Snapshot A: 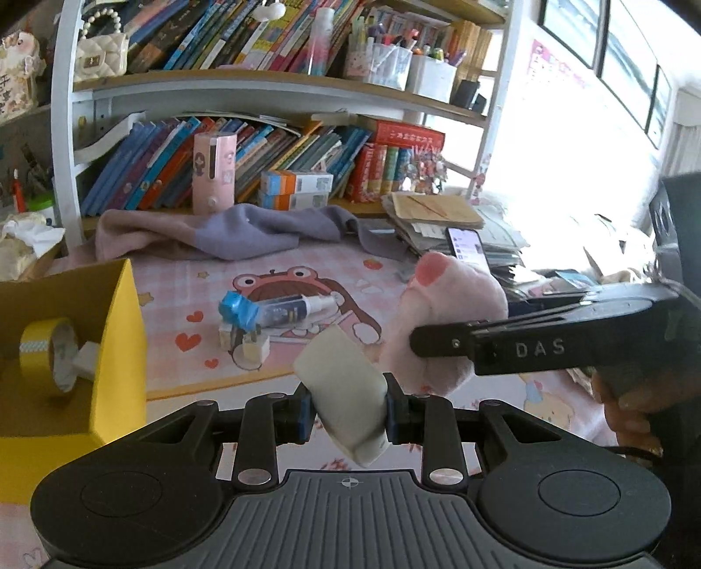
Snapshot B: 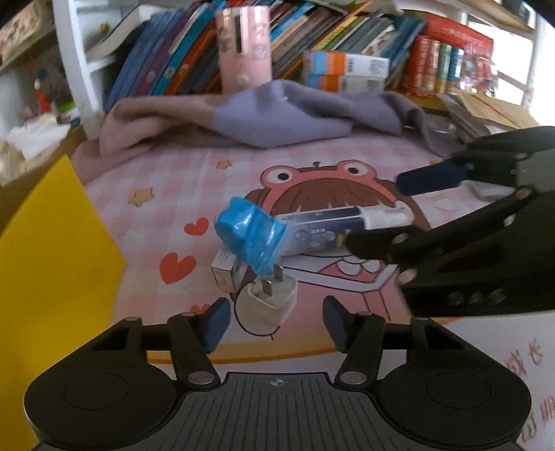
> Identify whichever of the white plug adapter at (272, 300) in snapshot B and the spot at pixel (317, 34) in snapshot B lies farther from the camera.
The spot at pixel (317, 34) in snapshot B
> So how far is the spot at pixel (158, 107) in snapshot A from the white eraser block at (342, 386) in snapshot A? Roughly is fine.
32 inches
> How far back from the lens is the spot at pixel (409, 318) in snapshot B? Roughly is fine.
7 inches
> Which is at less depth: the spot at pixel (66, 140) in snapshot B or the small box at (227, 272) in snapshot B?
The small box at (227, 272) in snapshot B
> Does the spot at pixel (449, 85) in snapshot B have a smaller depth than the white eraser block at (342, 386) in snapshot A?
No
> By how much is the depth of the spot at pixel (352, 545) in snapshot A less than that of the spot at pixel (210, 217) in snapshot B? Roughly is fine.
8 inches
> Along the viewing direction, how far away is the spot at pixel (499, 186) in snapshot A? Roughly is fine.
46 inches
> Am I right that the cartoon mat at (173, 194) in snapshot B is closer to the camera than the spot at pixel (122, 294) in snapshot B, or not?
No
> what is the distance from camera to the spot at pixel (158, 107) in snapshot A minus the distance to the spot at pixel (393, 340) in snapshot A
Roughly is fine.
15 inches
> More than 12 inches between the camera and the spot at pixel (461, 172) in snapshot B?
No
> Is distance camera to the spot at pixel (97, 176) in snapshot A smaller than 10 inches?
No
